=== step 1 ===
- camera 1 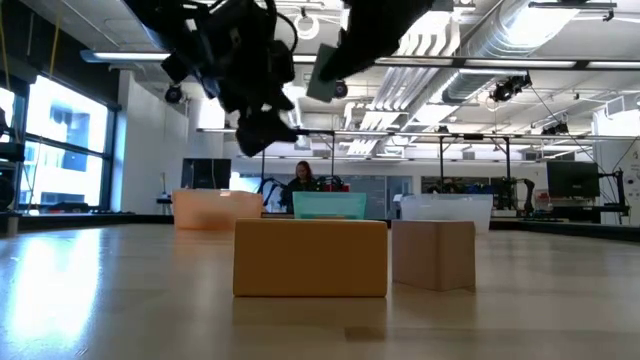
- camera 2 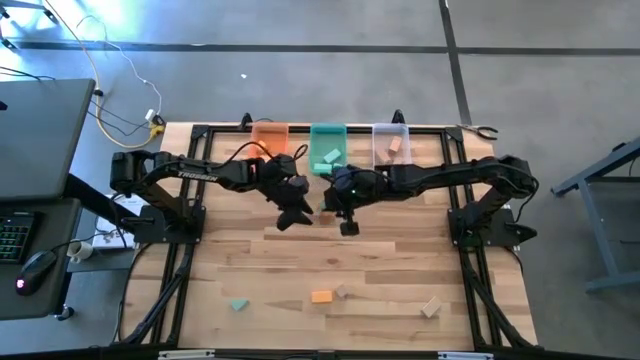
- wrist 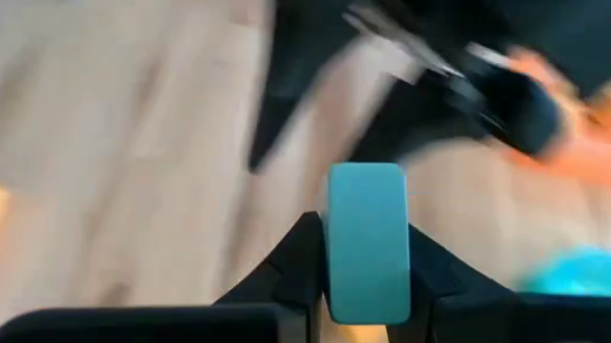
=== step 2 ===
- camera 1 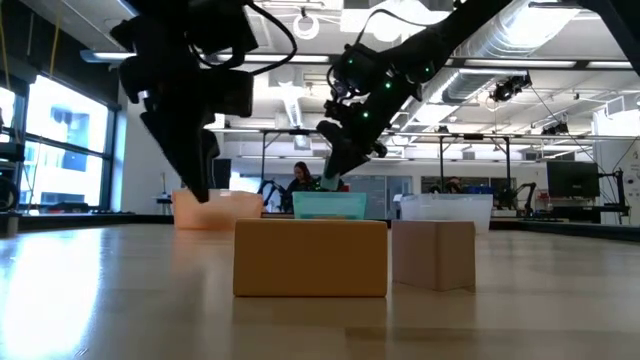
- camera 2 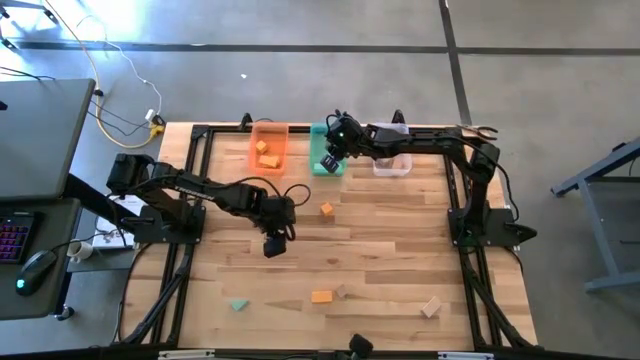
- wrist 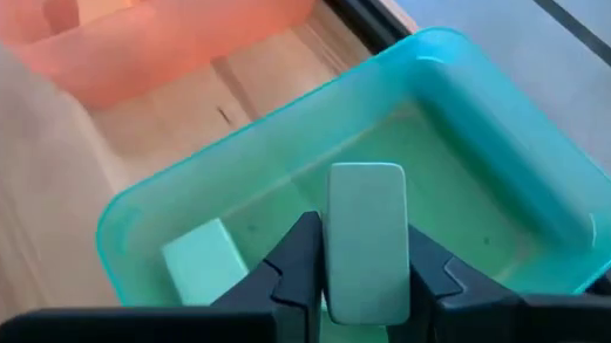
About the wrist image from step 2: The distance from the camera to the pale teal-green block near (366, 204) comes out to 3.0 inches.
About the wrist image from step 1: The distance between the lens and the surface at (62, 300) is 9.9 inches.
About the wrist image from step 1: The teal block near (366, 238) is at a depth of 2.9 inches.
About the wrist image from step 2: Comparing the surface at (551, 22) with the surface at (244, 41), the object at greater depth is the surface at (551, 22).
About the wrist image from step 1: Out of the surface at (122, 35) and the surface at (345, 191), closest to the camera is the surface at (345, 191).
